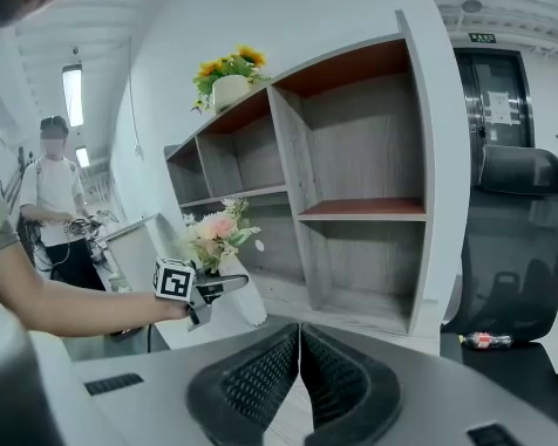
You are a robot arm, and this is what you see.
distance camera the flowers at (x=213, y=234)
about 35 centimetres
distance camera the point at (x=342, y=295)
about 46 centimetres
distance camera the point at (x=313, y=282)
about 42 centimetres
